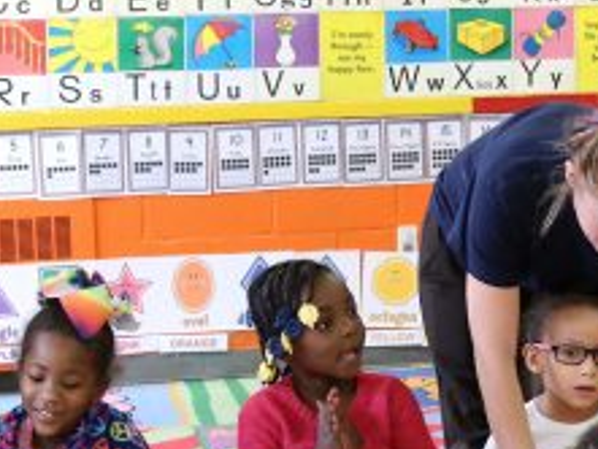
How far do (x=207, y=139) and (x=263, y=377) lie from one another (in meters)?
3.08

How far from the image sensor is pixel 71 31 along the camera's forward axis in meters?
5.99

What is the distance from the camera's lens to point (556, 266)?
122 inches

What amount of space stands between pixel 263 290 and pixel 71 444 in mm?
422

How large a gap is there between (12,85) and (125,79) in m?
0.37

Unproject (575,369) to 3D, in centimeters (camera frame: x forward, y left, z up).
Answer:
(306, -47, -25)

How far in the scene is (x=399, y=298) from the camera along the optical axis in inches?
249

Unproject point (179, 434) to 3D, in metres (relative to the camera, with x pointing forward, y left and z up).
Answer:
(5.61, 0.37, -0.65)

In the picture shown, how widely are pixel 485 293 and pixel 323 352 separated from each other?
30cm

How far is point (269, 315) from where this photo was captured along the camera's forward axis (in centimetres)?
316

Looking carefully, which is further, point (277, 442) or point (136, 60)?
point (136, 60)

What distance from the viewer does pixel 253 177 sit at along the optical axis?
6.18m

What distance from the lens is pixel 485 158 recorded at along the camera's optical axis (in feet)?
10.1

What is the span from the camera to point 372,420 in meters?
3.12

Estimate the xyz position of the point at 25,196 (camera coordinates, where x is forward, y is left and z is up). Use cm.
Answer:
(608, 90, 9)

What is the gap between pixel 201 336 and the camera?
6.26 m

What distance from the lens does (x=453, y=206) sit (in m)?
3.30

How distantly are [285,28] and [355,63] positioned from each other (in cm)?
27

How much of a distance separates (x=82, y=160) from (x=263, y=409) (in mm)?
3089

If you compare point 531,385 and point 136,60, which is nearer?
point 531,385
